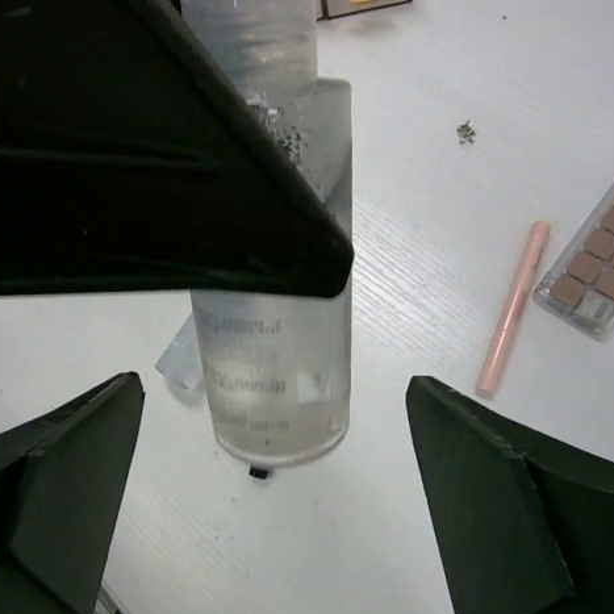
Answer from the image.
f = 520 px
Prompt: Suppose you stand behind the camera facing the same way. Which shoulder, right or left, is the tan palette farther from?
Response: left

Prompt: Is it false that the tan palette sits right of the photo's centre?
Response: no

